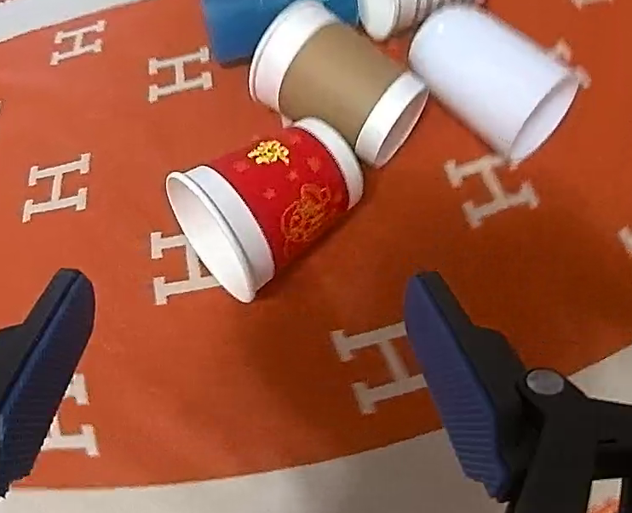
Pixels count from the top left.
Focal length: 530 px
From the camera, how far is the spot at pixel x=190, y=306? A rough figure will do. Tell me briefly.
Around 29 cm.
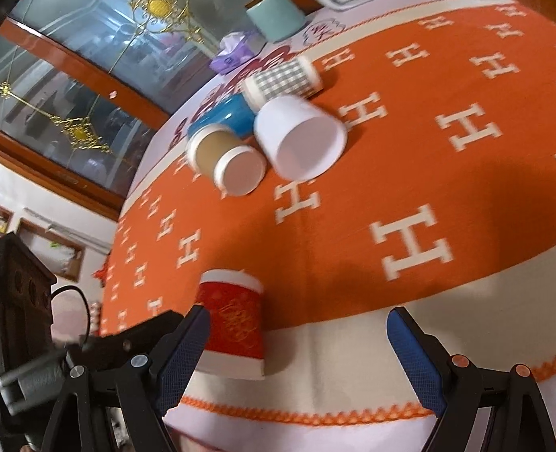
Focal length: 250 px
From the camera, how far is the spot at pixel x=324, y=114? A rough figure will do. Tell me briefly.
Around 20 cm.
